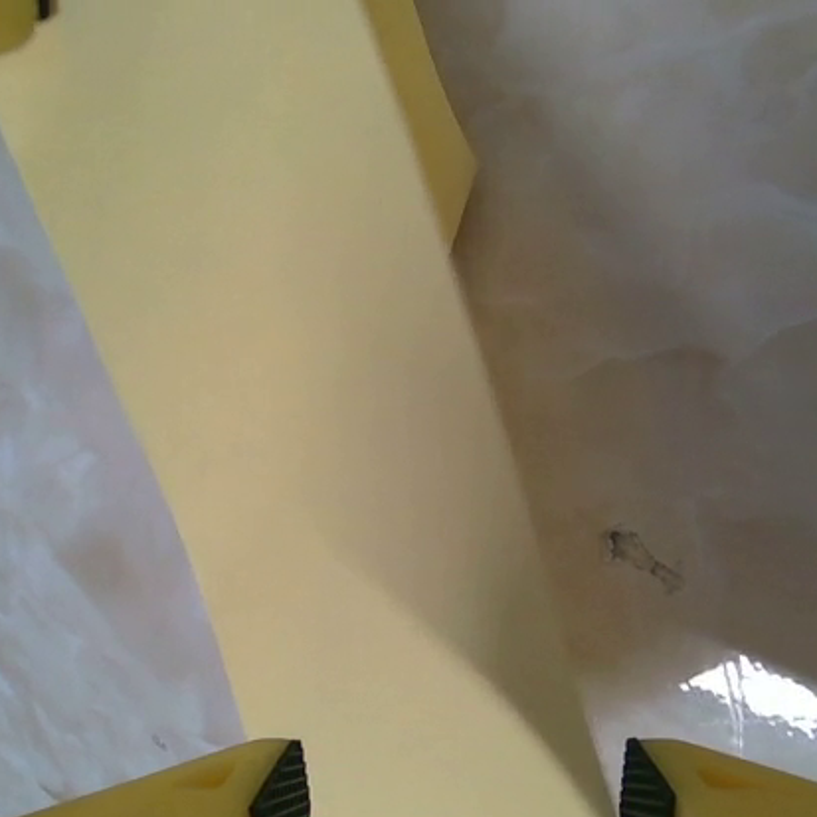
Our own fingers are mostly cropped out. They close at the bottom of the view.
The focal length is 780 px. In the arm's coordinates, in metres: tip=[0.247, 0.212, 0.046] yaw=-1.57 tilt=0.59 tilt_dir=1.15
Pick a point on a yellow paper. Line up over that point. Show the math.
Yellow paper: pixel (212, 149)
Spot straight below the gripper: (585, 661)
Gap right in the image: about -0.072 m
Gap up in the image: about 0.083 m
Image right, in the arm's axes = (cos(yaw), sin(yaw)) = (cos(-1.57), sin(-1.57)) = (0.001, -1.000)
Image up, in the arm's axes = (-sin(yaw), cos(yaw)) = (1.000, 0.001)
Move = gap right * image right + gap up * image up = -0.072 * (0.001, -1.000) + 0.083 * (1.000, 0.001) = (0.083, 0.072) m
Target = tip + move = (0.247, 0.212) + (0.083, 0.072) = (0.330, 0.284) m
Distance to move = sqrt(0.083^2 + 0.072^2) = 0.110 m
Lined up before the move (within 0.02 m)? 0.110 >= 0.02, so no
